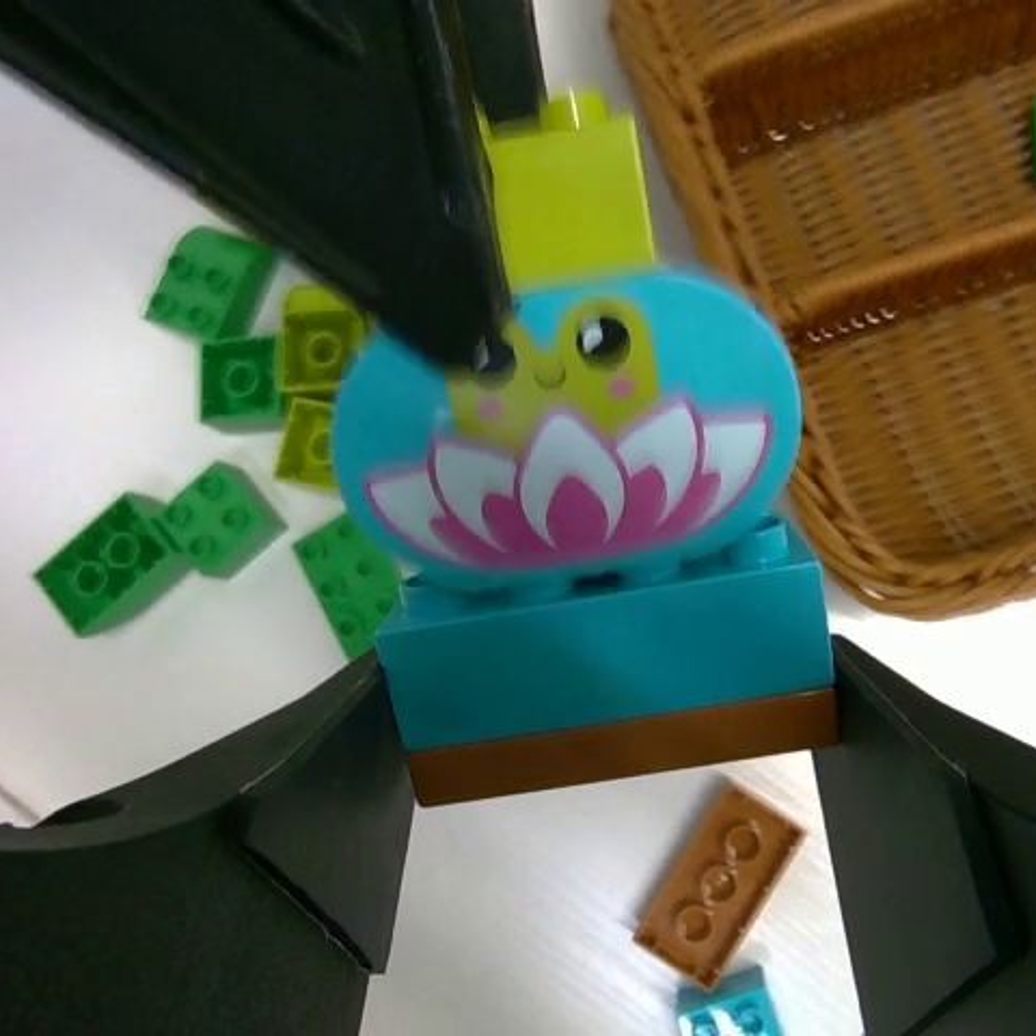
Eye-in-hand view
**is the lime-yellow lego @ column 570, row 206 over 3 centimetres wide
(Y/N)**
N

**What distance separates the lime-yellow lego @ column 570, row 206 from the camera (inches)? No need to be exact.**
4

